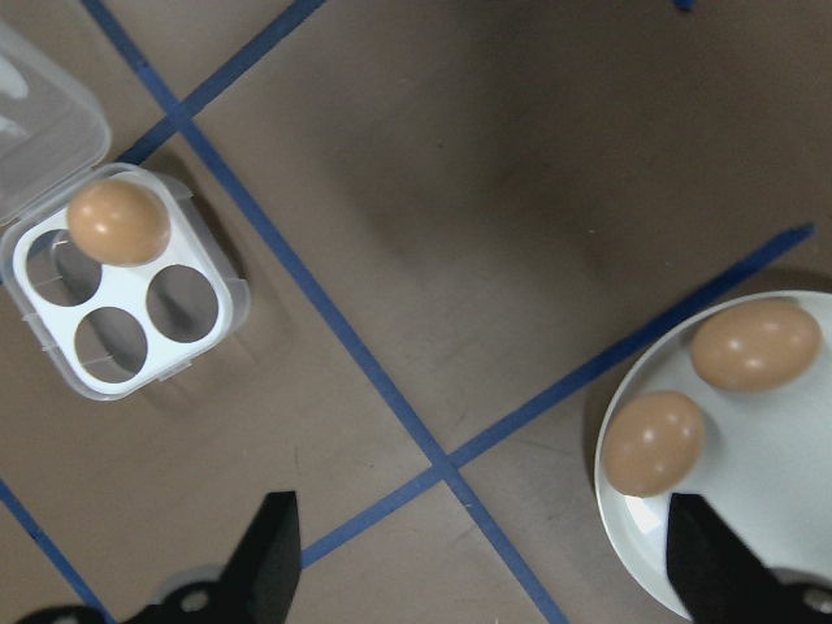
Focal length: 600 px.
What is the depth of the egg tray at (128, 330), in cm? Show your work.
True size ≈ 10.3 cm
Opposite edges: (36, 334), (207, 229)
Apparent size = √((207 - 36)² + (334 - 229)²) = 201 px
Distance from the camera = focal length × true size / apparent size = 600 × 10.3 / 201 = 30.7 cm
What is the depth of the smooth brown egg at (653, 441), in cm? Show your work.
True size ≈ 5.7 cm
Opposite edges: (611, 484), (693, 402)
Apparent size = √((693 - 611)² + (484 - 402)²) = 116 px
Distance from the camera = focal length × true size / apparent size = 600 × 5.7 / 116 = 29.5 cm
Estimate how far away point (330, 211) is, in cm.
32.1
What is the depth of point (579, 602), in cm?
34.4
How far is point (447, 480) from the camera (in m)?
0.339
